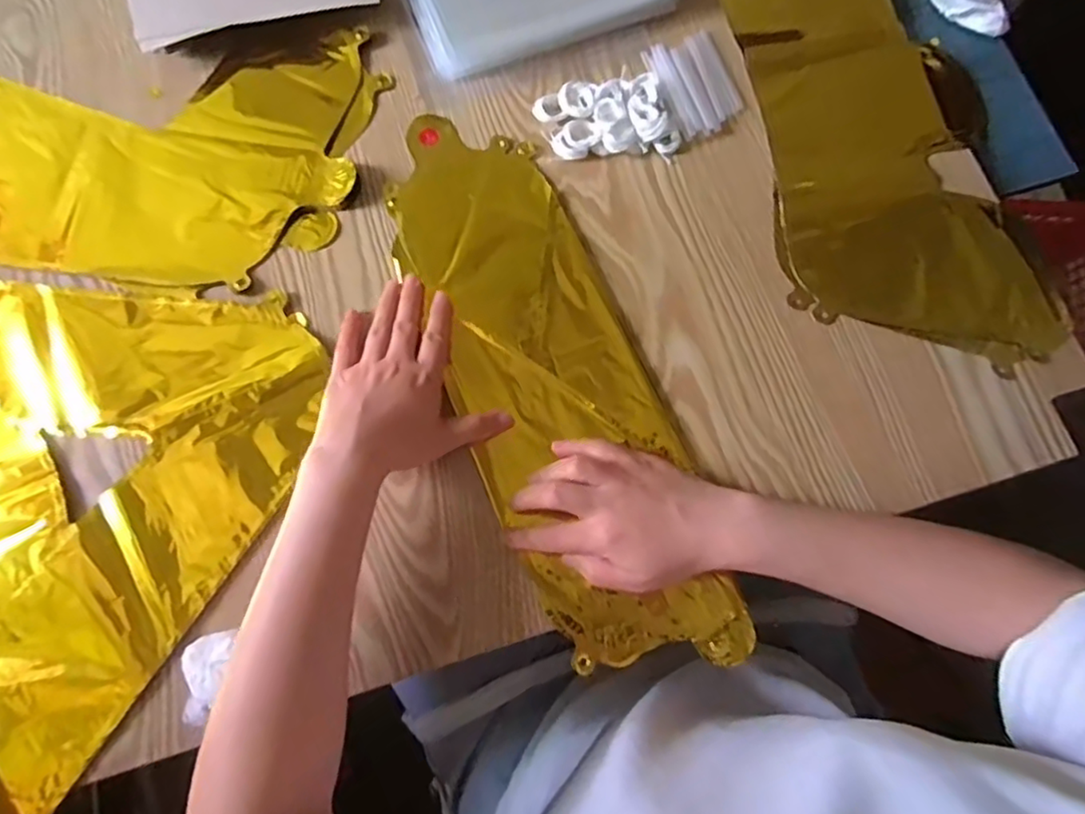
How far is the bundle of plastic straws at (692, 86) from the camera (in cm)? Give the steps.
Endpoints: (660, 44), (708, 135)
Actual size ≈ 8.3 cm
Size in the image = √((708 - 660)² + (135 - 44)²) = 103 px
Focal length ≈ 640 px
Depth = focal length · actual size / size in the image = 640 · 8.3 / 103 = 51.6 cm
